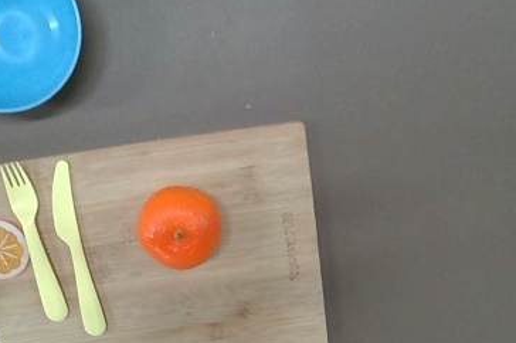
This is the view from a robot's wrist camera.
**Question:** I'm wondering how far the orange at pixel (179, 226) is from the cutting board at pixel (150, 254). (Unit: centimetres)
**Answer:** about 3.8 centimetres

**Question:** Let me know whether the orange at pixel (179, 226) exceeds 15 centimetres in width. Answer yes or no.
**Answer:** no

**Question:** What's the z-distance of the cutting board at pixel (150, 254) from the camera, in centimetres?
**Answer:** about 48.2 centimetres

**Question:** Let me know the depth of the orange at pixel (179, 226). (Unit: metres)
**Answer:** about 0.470 metres

